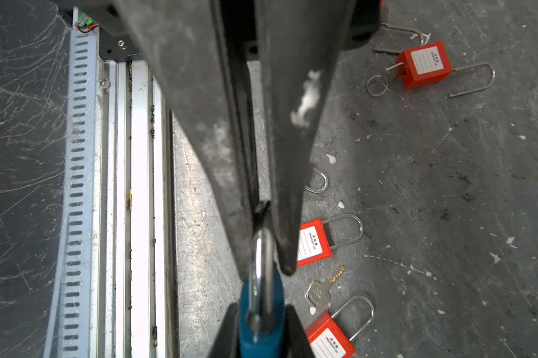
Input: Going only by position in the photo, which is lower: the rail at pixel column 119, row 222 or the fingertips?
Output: the fingertips
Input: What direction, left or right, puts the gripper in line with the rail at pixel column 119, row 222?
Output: left
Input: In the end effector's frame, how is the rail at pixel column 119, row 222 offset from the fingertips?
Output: left: 16.7 cm, down: 8.9 cm and forward: 17.7 cm
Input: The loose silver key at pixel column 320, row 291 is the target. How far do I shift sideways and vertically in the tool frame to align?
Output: right: 6.8 cm and down: 13.6 cm
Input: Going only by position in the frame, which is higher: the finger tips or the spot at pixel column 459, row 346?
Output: the finger tips
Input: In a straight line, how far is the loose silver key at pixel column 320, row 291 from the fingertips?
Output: 19.4 cm
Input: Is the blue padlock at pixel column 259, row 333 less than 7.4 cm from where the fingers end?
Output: yep
